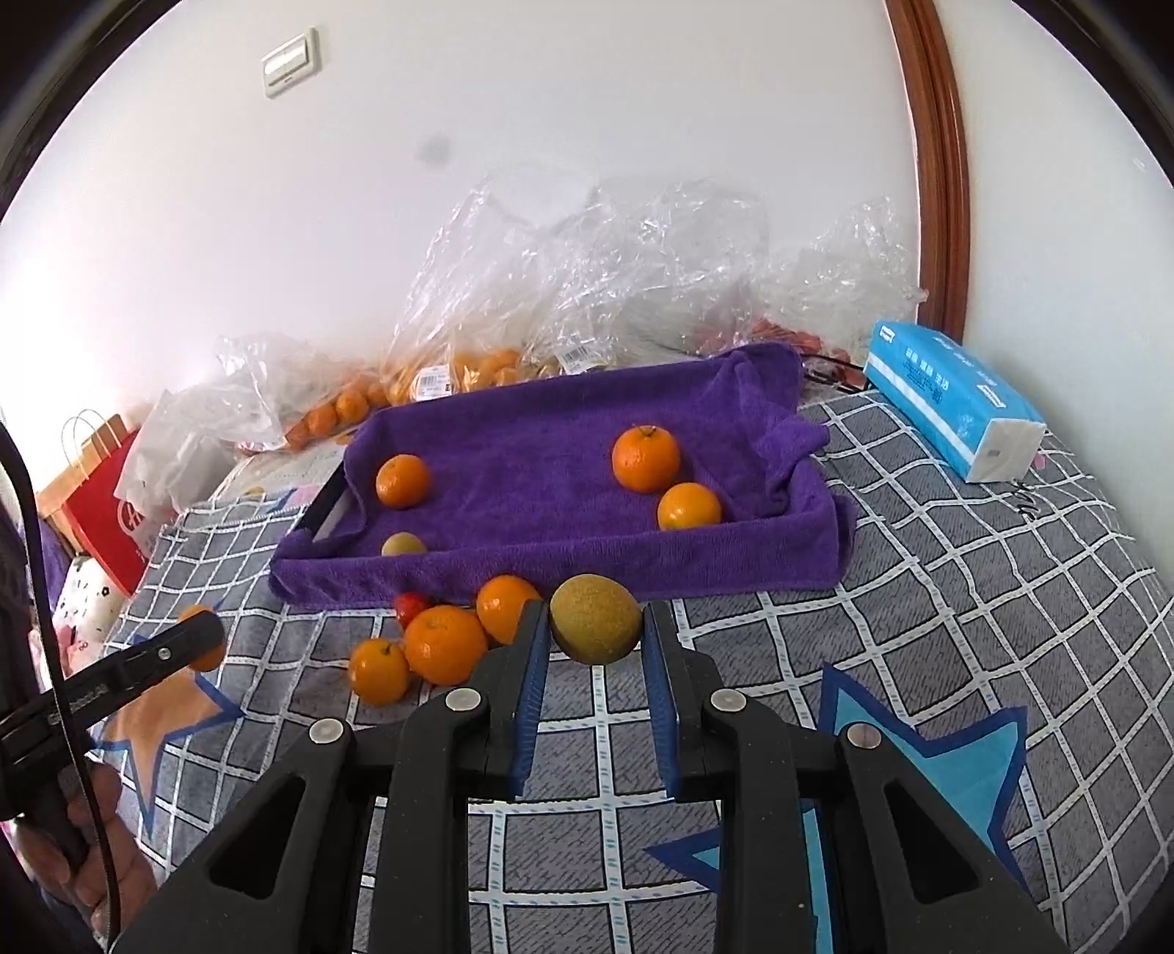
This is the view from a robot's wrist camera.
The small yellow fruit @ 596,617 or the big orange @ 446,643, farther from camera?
big orange
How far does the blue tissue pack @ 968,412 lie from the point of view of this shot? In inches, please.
9
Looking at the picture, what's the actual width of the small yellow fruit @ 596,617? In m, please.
0.02
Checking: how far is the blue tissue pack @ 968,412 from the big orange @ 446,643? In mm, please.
335
